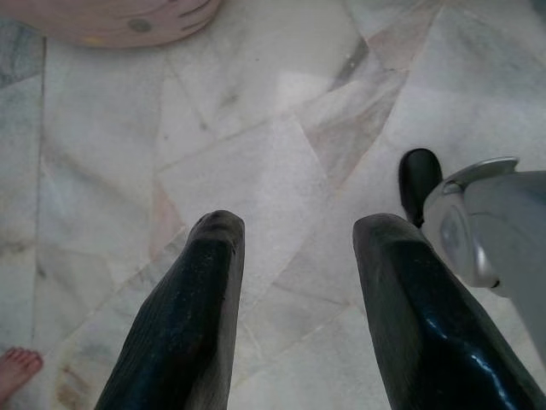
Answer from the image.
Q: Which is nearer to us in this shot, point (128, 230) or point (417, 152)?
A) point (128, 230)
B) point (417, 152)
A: B) point (417, 152)
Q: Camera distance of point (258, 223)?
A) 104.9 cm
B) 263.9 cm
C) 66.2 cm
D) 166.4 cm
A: C) 66.2 cm
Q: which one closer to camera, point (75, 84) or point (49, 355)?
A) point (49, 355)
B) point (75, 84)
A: B) point (75, 84)
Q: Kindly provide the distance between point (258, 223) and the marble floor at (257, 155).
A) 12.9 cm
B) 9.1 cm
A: A) 12.9 cm
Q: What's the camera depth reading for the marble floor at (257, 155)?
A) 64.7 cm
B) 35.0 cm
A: A) 64.7 cm
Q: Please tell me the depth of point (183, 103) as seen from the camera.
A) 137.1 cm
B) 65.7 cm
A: B) 65.7 cm
